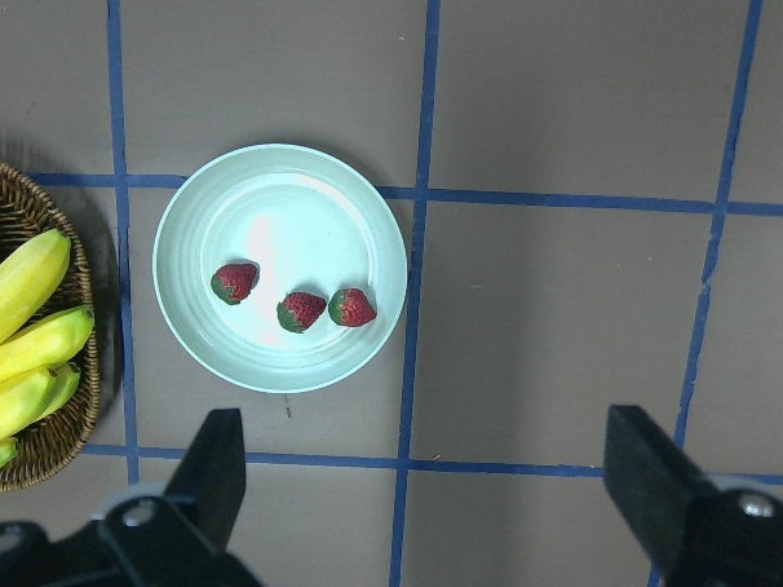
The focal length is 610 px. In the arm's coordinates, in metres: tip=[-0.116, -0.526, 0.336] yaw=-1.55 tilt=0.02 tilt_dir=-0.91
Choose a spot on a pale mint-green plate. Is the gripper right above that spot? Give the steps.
Pale mint-green plate: pixel (284, 208)
Where the gripper would land: (398, 245)
Error right in the image: about -0.088 m
Error up in the image: about 0.029 m
Image right, in the arm's axes = (cos(yaw), sin(yaw)) = (cos(-1.55), sin(-1.55)) = (0.021, -1.000)
Image up, in the arm's axes = (-sin(yaw), cos(yaw)) = (1.000, 0.021)
Move = error right * image right + error up * image up = -0.088 * (0.021, -1.000) + 0.029 * (1.000, 0.021) = (0.027, 0.089) m
Goal = tip + move = (-0.116, -0.526) + (0.027, 0.089) = (-0.089, -0.437) m
Distance to move = sqrt(0.027^2 + 0.089^2) = 0.093 m
Lined up (within 0.02 m)? 0.093 >= 0.02, so no
